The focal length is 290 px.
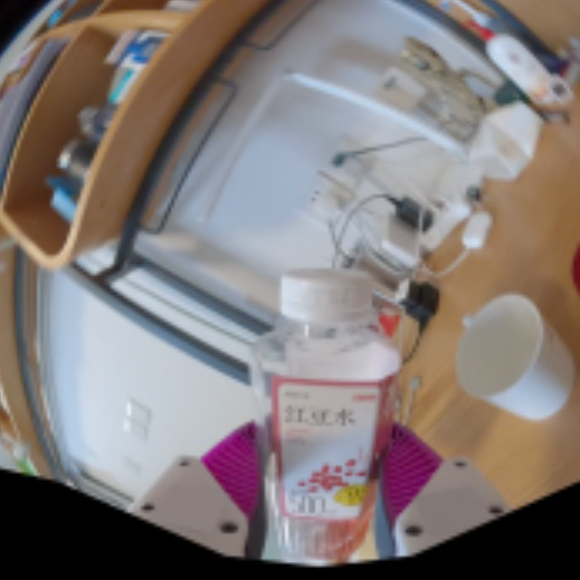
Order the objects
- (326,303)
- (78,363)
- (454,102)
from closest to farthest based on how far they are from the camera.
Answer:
(326,303) → (454,102) → (78,363)

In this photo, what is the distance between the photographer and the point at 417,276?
0.458 meters

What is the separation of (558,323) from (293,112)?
0.542m

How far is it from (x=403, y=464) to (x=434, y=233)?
435 millimetres

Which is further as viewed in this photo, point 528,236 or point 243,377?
point 243,377

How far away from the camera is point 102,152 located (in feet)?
0.935

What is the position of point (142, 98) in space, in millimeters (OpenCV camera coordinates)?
(-202, -251, 283)

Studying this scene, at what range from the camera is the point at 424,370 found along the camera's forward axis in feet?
1.115

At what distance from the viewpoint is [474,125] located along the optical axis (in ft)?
1.277

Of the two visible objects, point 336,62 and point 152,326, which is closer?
point 152,326

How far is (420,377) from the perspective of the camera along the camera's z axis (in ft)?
1.113

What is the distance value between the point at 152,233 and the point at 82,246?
13.7 centimetres

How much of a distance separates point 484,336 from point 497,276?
16.6 centimetres

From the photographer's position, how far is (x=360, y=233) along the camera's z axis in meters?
0.535

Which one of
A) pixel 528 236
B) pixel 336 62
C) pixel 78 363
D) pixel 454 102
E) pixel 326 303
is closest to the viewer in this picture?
pixel 326 303

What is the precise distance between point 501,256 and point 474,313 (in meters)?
0.082

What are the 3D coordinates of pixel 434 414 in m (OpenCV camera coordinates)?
(0.161, 0.141, 0.282)

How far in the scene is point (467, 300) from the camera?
0.324 metres

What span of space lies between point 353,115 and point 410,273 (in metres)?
0.324

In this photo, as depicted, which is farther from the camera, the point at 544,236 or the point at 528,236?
the point at 528,236

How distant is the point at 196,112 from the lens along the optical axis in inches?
16.12

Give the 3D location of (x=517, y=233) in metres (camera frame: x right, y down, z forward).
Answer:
(0.276, -0.074, 0.274)

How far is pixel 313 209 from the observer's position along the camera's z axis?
54.4cm
